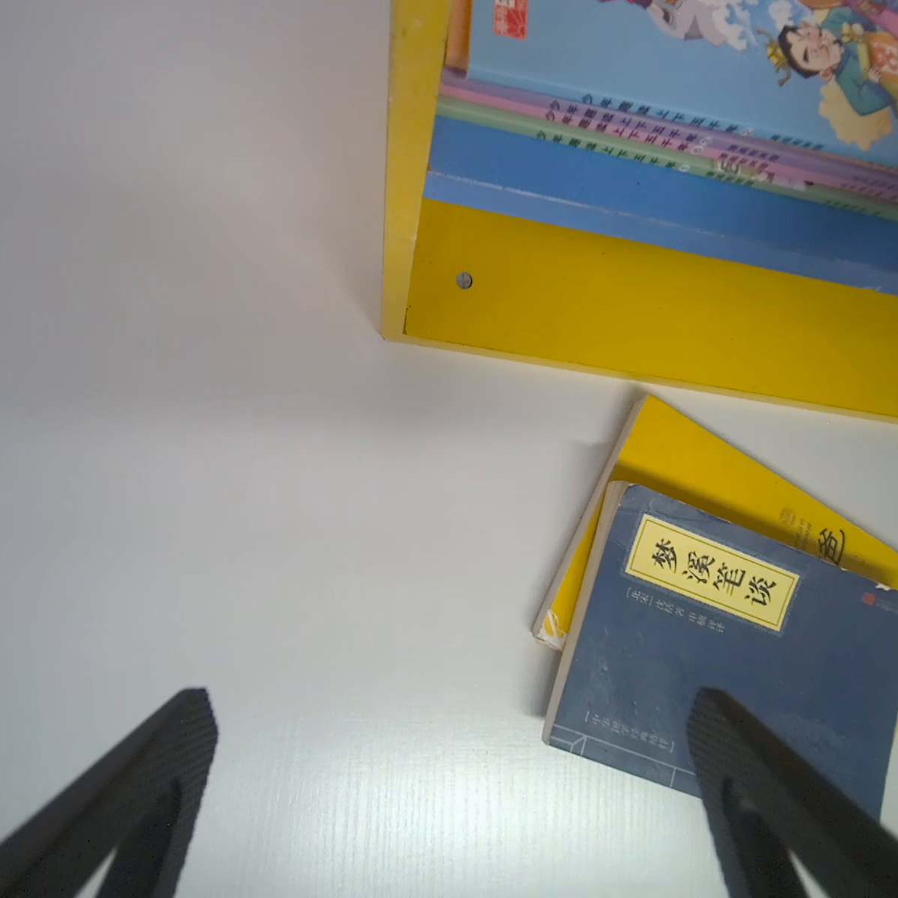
1. Which way is the yellow book at column 670, row 456, left or right of the gripper jaws?
Right.
2. Find the left/right offset of the navy book at column 706, row 606 relative to the tips of the gripper. Report lengths in centimetres.
Right 13.8 centimetres.
3. would 30 centimetres of forward travel leave the gripper short of the yellow book at column 670, row 456
No.
